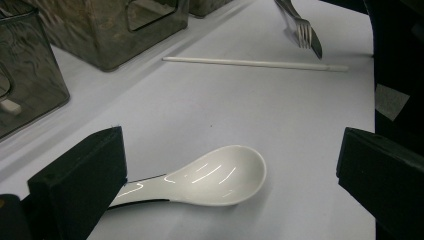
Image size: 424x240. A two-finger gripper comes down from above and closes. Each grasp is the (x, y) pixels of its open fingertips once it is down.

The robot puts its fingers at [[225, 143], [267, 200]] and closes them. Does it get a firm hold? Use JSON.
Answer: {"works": true}

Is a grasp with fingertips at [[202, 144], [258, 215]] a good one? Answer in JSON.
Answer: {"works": true}

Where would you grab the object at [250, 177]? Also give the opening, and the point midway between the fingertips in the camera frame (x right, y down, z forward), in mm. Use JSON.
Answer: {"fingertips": [[221, 139], [241, 229]], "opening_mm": 71, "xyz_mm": [13, 43, 161]}

